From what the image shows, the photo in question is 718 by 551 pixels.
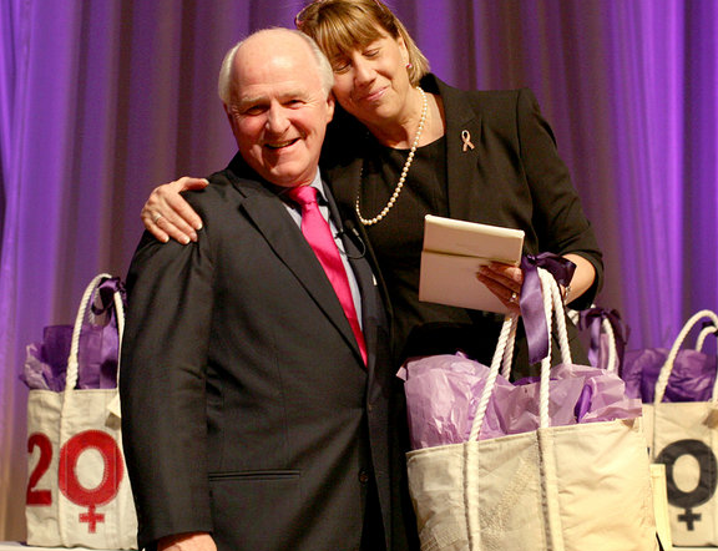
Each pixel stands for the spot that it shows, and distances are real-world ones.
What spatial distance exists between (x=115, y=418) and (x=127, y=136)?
1.50 meters

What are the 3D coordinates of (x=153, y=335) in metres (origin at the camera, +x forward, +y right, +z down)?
(1.45, -0.29, 0.09)

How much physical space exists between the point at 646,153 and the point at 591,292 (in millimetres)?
2052

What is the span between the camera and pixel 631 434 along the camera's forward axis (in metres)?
1.43

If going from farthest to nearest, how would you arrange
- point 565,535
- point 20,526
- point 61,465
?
point 20,526 > point 61,465 > point 565,535

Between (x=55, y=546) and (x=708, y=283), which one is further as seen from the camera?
(x=708, y=283)

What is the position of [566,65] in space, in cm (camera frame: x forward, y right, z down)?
(375, 77, -78)

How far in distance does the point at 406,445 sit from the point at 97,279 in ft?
4.06

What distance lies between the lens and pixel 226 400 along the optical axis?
150 centimetres

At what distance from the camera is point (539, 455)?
1415mm

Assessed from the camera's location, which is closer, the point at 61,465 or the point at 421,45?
the point at 61,465

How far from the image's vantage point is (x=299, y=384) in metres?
1.52

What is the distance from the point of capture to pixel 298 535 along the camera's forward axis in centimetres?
147

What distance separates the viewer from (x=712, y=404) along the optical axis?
2.69 metres

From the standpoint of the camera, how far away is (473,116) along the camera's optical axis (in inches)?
73.8

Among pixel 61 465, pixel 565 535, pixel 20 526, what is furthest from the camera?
pixel 20 526

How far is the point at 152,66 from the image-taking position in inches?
144

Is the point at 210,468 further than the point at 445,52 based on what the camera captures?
No

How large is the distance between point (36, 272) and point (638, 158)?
2.20m

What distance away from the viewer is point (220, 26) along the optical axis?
364cm

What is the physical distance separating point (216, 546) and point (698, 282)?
2.71 metres

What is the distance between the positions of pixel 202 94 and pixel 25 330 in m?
1.05

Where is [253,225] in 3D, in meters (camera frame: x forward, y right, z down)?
(1.58, -0.16, -0.08)
